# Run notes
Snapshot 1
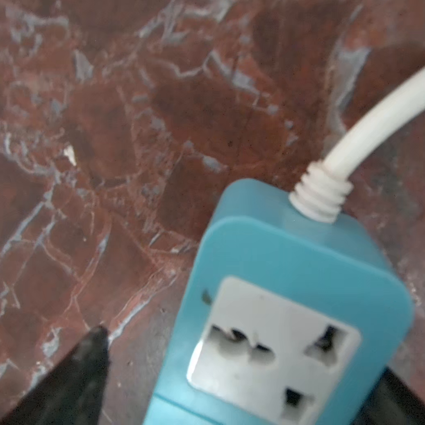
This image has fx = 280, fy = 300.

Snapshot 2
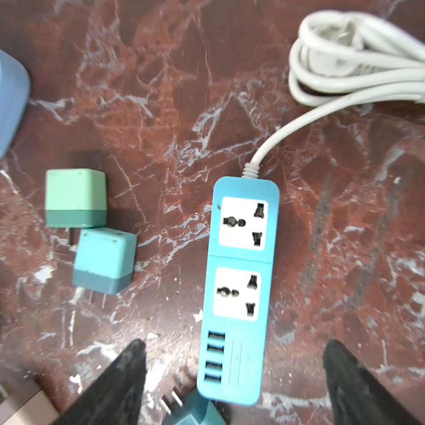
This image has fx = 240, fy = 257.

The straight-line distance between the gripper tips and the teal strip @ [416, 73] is 19.9 centimetres.
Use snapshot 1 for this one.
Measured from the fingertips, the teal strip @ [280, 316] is 3.9 centimetres away.
